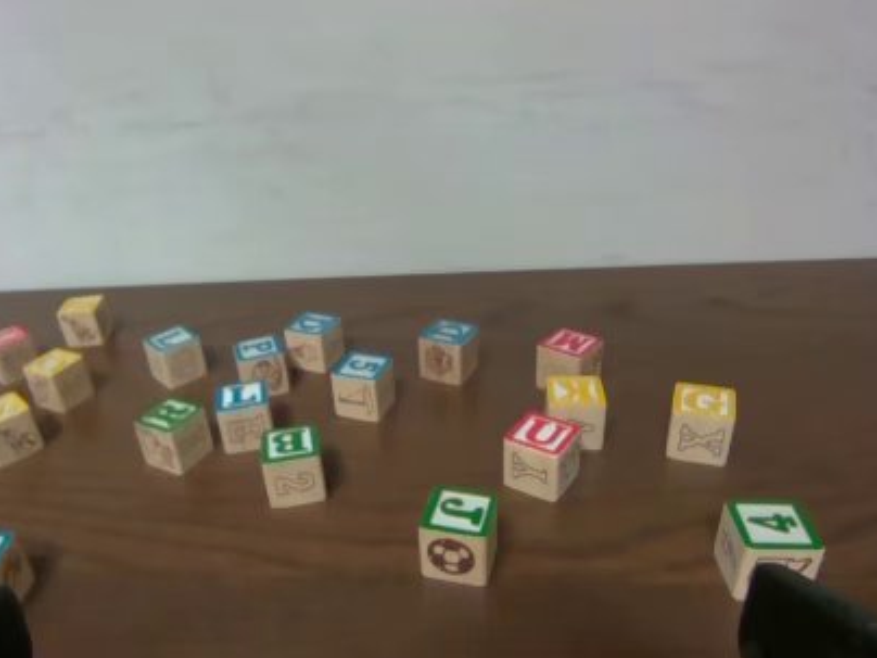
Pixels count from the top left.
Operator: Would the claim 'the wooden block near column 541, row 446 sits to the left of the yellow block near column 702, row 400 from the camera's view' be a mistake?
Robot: no
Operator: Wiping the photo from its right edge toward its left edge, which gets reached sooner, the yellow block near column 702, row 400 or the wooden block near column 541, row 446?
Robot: the yellow block
